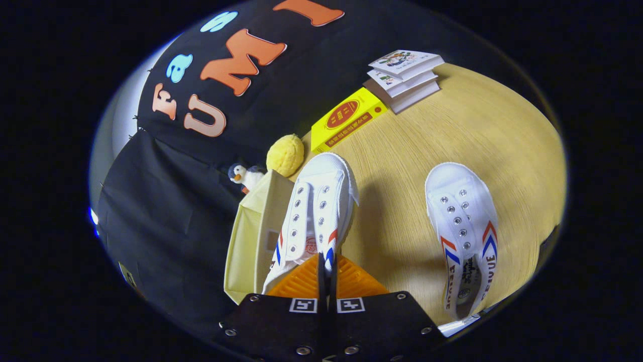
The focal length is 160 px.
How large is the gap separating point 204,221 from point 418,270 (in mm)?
1230

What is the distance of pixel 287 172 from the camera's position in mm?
581

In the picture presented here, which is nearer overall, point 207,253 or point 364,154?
point 364,154

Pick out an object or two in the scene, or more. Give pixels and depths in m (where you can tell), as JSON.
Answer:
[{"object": "white canvas shoe", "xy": [316, 211], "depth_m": 0.158}, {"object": "pale yellow storage box", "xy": [253, 236], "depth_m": 0.375}, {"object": "small penguin toy", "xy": [244, 176], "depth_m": 0.704}, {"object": "yellow carton", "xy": [346, 118], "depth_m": 0.432}, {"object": "yellow plush ball", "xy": [285, 154], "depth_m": 0.540}, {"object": "wooden table", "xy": [477, 130]}]

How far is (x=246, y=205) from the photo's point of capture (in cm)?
39.3

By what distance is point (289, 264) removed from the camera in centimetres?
13.4

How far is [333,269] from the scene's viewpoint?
0.11m

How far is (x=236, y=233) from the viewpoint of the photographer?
0.35 meters

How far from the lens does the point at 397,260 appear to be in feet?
0.67

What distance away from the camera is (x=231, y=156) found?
94.0cm

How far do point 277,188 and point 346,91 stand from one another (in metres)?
0.62

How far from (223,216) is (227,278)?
91.9cm

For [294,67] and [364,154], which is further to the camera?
[294,67]

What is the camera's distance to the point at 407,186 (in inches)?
9.98

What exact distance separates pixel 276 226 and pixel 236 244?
0.687 feet

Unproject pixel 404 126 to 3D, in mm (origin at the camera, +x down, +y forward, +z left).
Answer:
(-152, 314, -170)

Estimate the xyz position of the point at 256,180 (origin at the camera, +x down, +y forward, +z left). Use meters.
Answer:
(-0.037, 0.729, 0.334)

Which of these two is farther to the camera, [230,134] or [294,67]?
[230,134]
